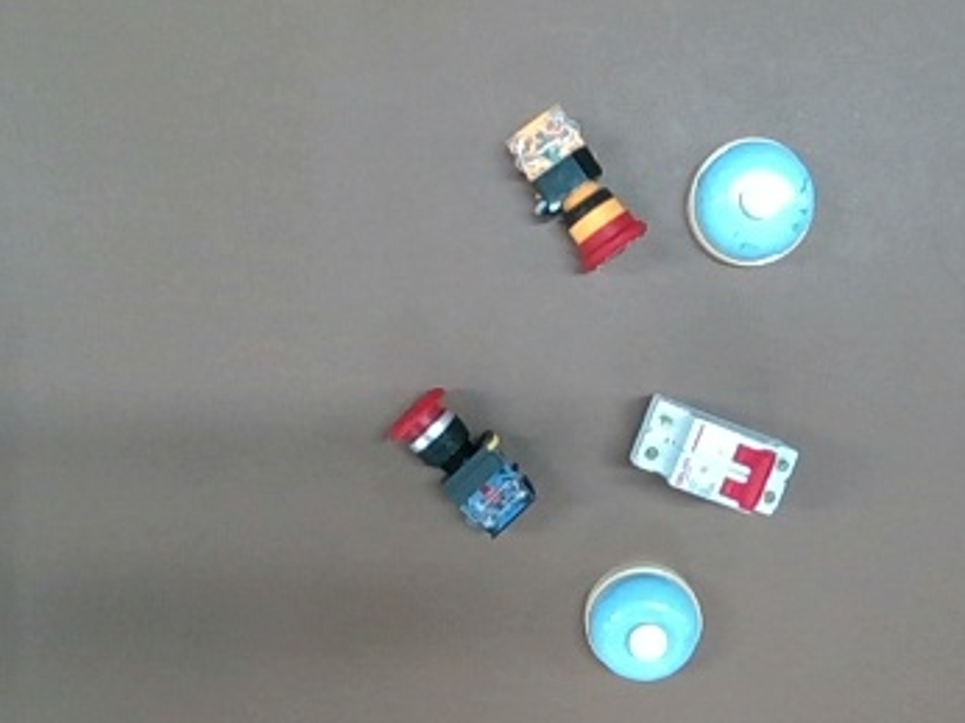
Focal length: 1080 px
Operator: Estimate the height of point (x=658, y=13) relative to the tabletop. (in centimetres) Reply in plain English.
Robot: Measured up from the tabletop, point (x=658, y=13) is at 0.0 centimetres.
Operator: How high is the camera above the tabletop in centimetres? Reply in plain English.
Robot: The camera is 57.7 centimetres above the tabletop.
